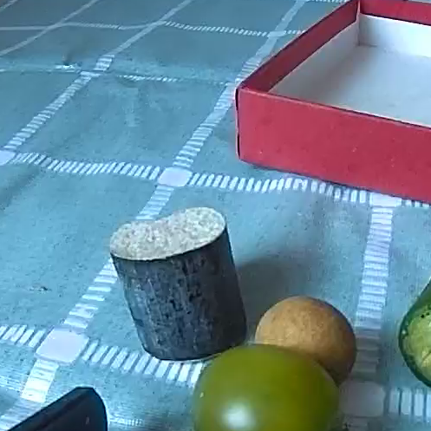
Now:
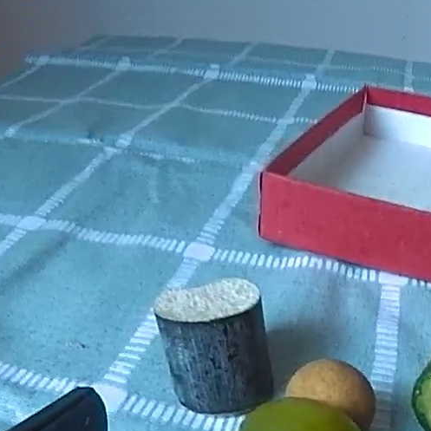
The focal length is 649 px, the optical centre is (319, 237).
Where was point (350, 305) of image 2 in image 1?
[337, 231]
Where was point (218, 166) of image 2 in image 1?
[201, 84]
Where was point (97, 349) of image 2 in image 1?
[59, 292]
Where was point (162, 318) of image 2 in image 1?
[117, 257]
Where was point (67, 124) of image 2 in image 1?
[47, 50]
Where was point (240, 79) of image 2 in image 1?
out of view
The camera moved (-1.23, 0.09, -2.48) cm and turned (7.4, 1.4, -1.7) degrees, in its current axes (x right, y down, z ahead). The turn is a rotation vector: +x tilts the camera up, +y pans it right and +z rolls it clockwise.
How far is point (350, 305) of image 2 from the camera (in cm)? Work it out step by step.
Same point in image 1: (337, 231)
Lens distortion: small
With the camera's turn undone = (337, 231) rotated by (-7.4, -1.4, 1.7) degrees = (320, 315)
Shift in x = 320 - 350 = -30 px
Pixels from centre = 320 - 319 = 1 px
Depth = (focal length * move right - pixels from centre * move ahead) / shift = (649 * (-1.23) - 1 * (-2.48)) / (-30) = (-798.27 - (-2.48)) / (-30) = -795.79 / (-30) = 26.5 cm
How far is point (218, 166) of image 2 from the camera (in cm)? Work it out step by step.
Same point in image 1: (201, 84)
Lens distortion: too large to triangulate
Depth ≈ 39.0 cm
